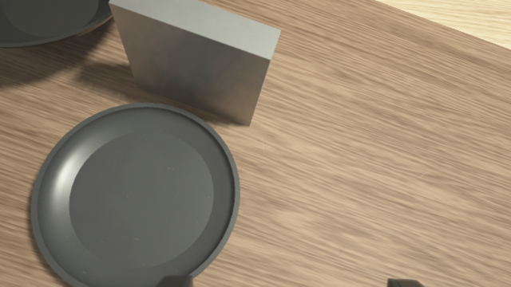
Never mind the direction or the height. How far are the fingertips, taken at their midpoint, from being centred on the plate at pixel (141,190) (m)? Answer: 0.101 meters
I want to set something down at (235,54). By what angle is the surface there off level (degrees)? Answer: 90°
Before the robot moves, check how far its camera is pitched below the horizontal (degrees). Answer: 67°
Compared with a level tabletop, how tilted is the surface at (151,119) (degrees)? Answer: 30°
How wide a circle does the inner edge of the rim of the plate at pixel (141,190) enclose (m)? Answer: 0.148 meters
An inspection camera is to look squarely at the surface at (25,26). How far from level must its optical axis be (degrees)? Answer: 89°
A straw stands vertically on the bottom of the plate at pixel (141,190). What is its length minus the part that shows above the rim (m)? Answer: 0.014 meters
